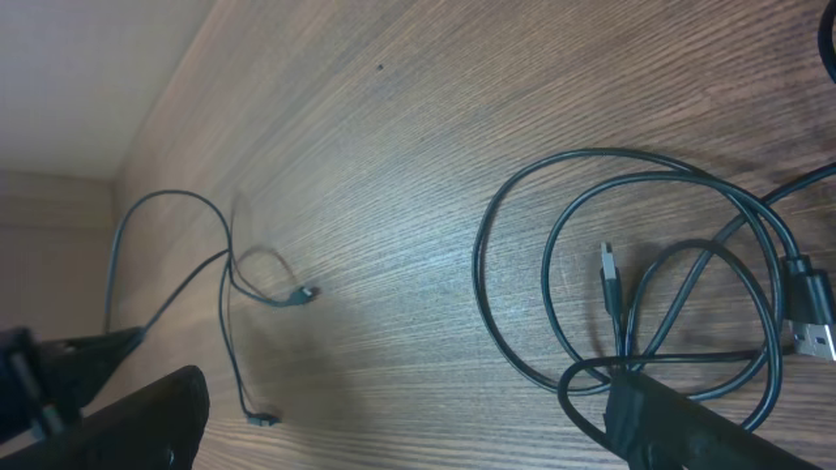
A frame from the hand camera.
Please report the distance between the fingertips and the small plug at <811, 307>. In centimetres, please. 13.7 cm.
